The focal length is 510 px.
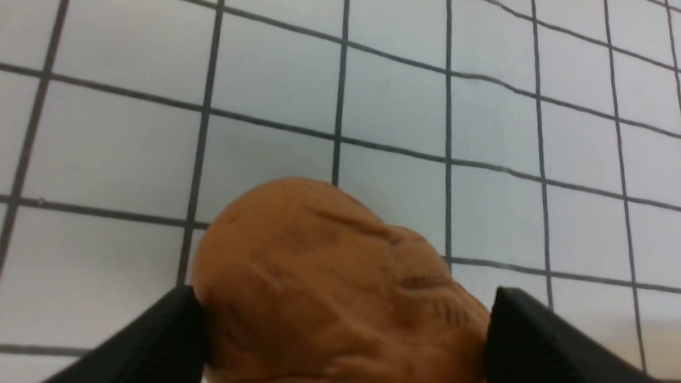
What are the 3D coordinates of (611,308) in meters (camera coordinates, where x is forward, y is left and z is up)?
(0.220, -0.116, -0.050)

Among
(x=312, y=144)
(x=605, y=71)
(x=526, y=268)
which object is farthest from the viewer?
(x=605, y=71)

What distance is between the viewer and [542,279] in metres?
0.209

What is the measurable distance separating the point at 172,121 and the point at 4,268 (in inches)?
2.51

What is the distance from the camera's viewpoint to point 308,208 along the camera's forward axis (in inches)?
4.45

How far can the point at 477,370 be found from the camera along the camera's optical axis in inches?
4.38

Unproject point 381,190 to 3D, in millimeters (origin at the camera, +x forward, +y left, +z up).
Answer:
(191, -16, 1)

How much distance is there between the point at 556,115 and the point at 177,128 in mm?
168

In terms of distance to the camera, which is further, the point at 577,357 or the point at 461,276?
the point at 461,276

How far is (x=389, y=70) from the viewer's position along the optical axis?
8.10 inches

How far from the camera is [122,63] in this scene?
16.4 cm

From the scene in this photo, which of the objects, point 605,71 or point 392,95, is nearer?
point 392,95

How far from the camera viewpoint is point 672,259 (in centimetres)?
24.2

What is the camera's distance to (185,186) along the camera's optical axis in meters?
0.162

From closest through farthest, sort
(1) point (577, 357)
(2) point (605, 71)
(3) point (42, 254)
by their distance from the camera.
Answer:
1. (1) point (577, 357)
2. (3) point (42, 254)
3. (2) point (605, 71)

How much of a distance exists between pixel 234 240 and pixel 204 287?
1.2 cm

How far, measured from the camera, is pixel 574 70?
0.248 meters

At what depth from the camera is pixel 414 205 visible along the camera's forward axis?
194 millimetres

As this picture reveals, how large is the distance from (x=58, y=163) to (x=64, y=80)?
2.7 centimetres

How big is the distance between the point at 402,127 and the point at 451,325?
0.107m

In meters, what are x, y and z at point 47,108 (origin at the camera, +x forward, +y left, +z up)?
(0.151, 0.087, 0.025)

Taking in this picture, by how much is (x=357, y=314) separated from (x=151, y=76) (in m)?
0.110

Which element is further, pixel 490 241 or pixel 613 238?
pixel 613 238
